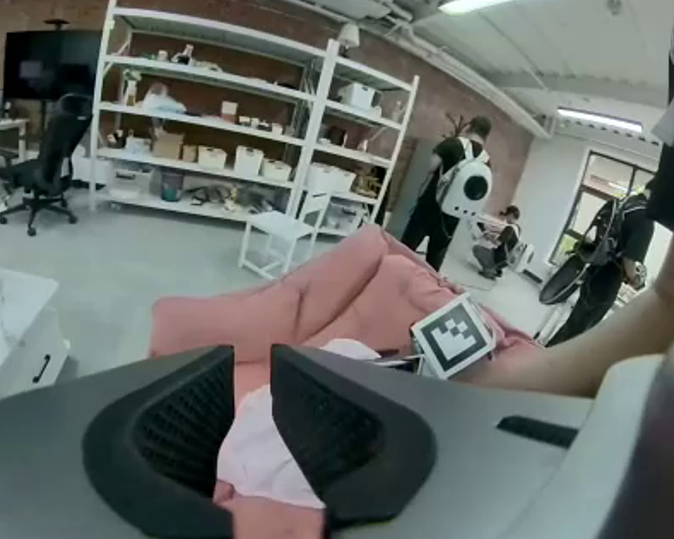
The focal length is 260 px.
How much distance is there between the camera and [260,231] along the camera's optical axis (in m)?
2.687

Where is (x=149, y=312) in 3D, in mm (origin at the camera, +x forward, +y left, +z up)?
(1281, 1074, -302)

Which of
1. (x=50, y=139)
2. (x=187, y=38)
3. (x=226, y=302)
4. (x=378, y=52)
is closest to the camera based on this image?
(x=226, y=302)

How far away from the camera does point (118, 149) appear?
1728 mm

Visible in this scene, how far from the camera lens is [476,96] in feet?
12.323

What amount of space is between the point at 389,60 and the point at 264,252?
9.920 ft

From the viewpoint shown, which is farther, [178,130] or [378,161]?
[378,161]

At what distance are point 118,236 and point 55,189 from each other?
0.678m

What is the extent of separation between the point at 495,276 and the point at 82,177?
587.6 cm

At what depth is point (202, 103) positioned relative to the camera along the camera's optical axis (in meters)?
2.191

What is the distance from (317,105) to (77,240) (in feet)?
8.183

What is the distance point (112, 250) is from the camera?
1.502m

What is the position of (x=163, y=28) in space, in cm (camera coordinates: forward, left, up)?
(143.4, 152.9, 233.2)

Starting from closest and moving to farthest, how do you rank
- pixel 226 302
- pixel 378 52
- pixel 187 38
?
pixel 226 302
pixel 187 38
pixel 378 52

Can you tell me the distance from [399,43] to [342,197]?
221.5 cm

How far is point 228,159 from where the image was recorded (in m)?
2.597

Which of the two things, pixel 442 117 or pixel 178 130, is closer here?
pixel 178 130

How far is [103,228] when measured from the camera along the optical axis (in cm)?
164.5

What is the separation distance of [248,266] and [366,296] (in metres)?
1.506

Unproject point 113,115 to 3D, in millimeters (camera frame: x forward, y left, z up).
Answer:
(1773, 2338, 1633)

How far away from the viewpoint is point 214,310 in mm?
652

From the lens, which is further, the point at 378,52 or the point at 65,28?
the point at 378,52

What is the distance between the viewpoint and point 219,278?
1.824 m
